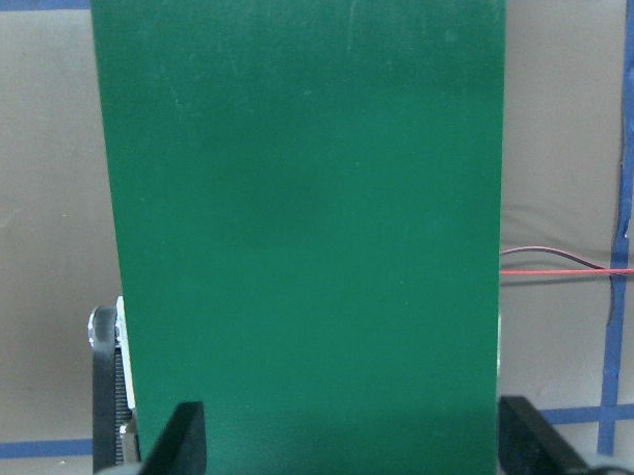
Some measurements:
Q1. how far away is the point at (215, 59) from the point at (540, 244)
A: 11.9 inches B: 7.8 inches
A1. B

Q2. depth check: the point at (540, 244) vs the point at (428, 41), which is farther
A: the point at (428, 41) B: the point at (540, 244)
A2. B

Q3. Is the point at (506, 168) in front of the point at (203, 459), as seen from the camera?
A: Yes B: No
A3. B

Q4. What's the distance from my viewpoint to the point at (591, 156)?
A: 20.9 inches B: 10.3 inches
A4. B

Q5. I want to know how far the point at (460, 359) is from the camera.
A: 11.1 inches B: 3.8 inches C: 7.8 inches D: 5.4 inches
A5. C

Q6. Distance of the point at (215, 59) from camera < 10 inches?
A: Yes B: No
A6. A

